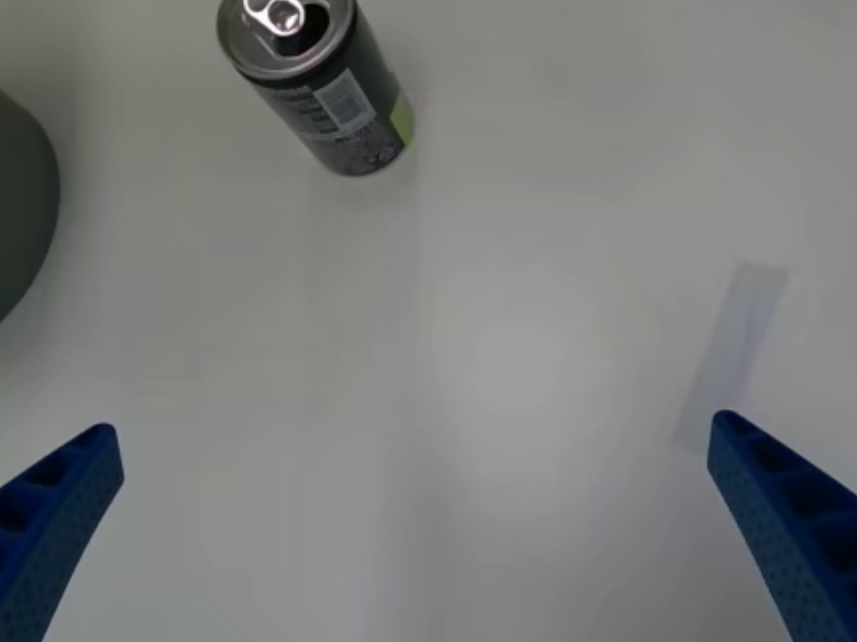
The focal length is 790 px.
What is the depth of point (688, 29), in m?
0.37
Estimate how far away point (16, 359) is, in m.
0.39
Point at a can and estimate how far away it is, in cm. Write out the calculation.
Position in the image: (318, 73)
Edge pixels: (260, 97), (372, 39)
Span in the image = √((372 - 260)² + (97 - 39)²) = 126 px
Actual span ≈ 4.8 cm
Depth = focal length · actual span / span in the image = 790 · 4.8 / 126 = 30.1 cm
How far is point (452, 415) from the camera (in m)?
0.34
